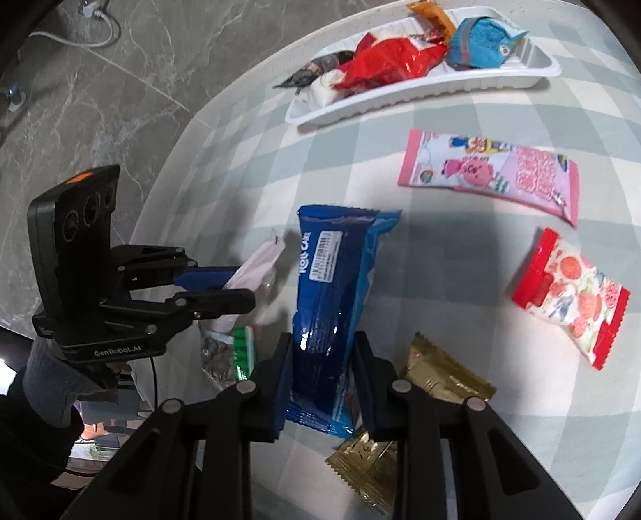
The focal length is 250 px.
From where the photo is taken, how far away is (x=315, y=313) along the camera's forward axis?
108 millimetres

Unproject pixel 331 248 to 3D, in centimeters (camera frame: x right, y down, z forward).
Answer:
(0.5, -0.5, 10.9)

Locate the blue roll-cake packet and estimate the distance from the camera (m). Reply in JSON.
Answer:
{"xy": [333, 287], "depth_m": 0.107}

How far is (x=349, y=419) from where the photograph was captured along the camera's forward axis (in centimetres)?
10.7

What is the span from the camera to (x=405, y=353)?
123 mm

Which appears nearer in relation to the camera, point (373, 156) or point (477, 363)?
point (477, 363)

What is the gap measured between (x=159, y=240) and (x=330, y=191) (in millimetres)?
398

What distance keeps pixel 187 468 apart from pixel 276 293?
14.8 cm

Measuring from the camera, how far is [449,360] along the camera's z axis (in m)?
0.102

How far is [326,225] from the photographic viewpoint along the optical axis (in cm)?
11.2

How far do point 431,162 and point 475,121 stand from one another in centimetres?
6.2

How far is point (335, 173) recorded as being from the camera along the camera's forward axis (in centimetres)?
20.1

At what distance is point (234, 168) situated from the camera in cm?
32.2

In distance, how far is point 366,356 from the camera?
0.094 meters

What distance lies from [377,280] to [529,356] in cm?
9.9

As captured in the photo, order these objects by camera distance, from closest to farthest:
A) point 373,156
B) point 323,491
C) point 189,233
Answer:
point 323,491 → point 373,156 → point 189,233

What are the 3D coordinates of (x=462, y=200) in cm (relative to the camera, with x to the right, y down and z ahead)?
(8.5, -3.8, 13.2)

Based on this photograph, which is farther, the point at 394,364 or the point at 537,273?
the point at 394,364
